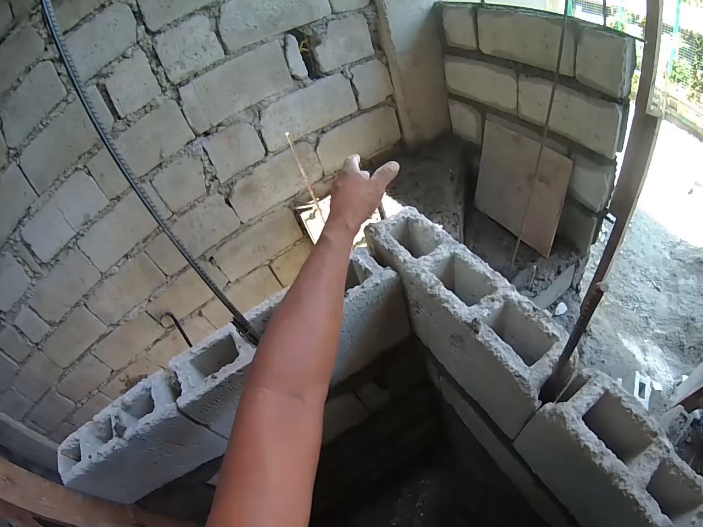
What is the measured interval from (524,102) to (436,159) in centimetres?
50.8

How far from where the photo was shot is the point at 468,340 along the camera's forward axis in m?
0.407

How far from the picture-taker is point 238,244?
1.398m

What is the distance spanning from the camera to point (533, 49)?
2.650ft

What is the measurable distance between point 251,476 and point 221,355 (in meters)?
0.311

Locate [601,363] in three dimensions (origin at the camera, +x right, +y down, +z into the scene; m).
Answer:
(1.153, 0.454, 1.205)

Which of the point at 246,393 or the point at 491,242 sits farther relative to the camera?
the point at 491,242

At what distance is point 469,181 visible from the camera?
141.4 cm

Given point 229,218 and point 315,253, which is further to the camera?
point 229,218

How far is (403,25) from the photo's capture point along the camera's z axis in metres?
1.088

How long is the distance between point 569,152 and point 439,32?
733mm

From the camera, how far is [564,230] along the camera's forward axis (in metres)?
1.167

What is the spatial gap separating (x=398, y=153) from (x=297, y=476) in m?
1.512

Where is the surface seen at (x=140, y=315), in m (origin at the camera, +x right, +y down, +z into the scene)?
(-0.966, 0.210, 1.307)

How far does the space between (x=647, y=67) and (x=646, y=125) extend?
19.0 cm

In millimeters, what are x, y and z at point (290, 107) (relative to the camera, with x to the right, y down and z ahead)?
(-247, -596, 1185)

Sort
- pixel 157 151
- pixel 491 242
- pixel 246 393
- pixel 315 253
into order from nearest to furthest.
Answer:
pixel 246 393, pixel 315 253, pixel 157 151, pixel 491 242

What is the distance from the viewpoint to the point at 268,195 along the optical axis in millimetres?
1343

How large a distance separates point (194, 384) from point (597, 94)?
118.8 centimetres

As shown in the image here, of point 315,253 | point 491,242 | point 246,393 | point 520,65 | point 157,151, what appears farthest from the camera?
point 491,242

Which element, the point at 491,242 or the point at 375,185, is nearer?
the point at 375,185

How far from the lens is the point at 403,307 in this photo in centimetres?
55.8

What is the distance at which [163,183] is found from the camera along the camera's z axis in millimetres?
1106
